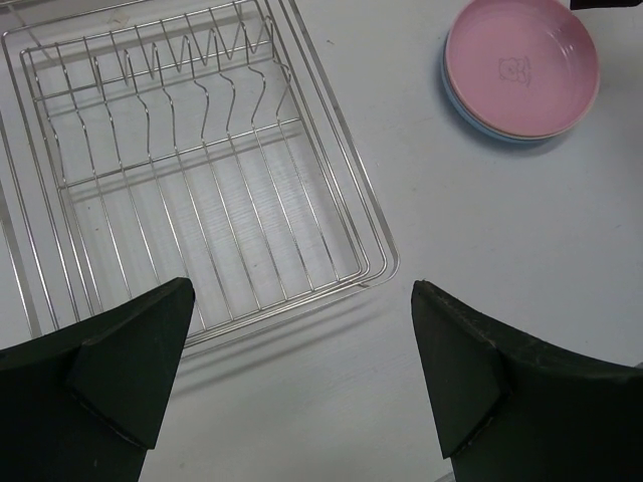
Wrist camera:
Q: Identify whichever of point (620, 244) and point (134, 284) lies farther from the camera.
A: Point (620, 244).
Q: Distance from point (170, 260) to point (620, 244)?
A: Around 55.5 centimetres.
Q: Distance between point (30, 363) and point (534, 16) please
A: Around 65.5 centimetres.
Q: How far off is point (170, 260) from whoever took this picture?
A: Around 43.7 centimetres.
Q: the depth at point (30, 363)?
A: Around 7.1 centimetres.
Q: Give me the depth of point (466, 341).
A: Around 9.4 centimetres.
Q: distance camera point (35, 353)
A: Around 7.8 centimetres.
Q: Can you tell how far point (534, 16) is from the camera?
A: Around 52.0 centimetres.
